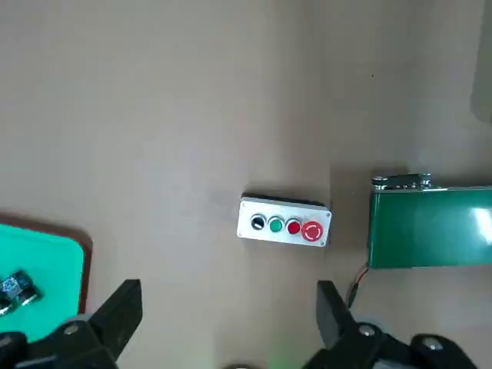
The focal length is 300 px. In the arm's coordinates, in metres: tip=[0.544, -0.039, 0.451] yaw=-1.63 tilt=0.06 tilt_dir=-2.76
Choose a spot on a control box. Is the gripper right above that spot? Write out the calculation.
Control box: pixel (277, 219)
Spot straight below the gripper: (240, 172)
Gap right in the image ≈ 0.068 m
Gap up in the image ≈ -0.078 m
Image right, in the arm's axes = (cos(yaw), sin(yaw)) = (cos(-1.63), sin(-1.63)) = (-0.059, -0.998)
Image up, in the arm's axes = (-sin(yaw), cos(yaw)) = (0.998, -0.059)
Move = gap right × image right + gap up × image up = 0.068 × (-0.059, -0.998) + (-0.078) × (0.998, -0.059) = (-0.082, -0.063) m
Goal = tip + move = (0.544, -0.039) + (-0.082, -0.063) = (0.462, -0.102) m
Length of the move = √((-0.082)² + (-0.063)²) = 0.103 m
Lined up (within 0.02 m)? 0.103 ≥ 0.02, so no
